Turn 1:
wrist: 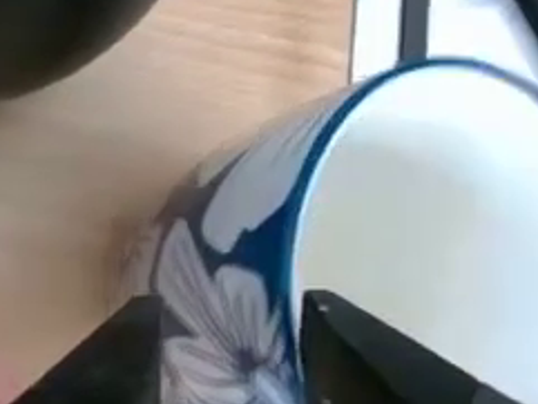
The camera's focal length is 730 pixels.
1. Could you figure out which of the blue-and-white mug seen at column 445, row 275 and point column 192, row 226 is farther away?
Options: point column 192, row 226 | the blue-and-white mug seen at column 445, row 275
the blue-and-white mug seen at column 445, row 275
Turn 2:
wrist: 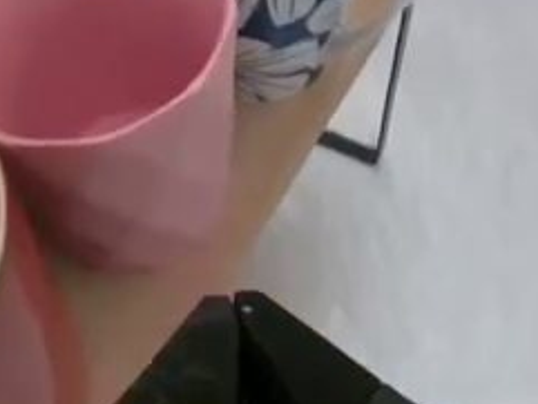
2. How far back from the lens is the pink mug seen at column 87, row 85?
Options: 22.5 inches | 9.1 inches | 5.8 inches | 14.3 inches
9.1 inches
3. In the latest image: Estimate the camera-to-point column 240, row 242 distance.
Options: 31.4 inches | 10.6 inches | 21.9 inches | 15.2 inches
10.6 inches
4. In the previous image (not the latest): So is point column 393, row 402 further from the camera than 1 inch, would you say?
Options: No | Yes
Yes
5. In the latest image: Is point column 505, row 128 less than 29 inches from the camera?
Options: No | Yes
Yes
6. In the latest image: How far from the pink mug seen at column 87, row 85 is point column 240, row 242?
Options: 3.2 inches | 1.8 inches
3.2 inches
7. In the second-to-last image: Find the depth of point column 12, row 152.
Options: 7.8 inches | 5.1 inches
7.8 inches
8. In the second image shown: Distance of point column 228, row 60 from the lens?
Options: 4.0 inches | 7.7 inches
7.7 inches
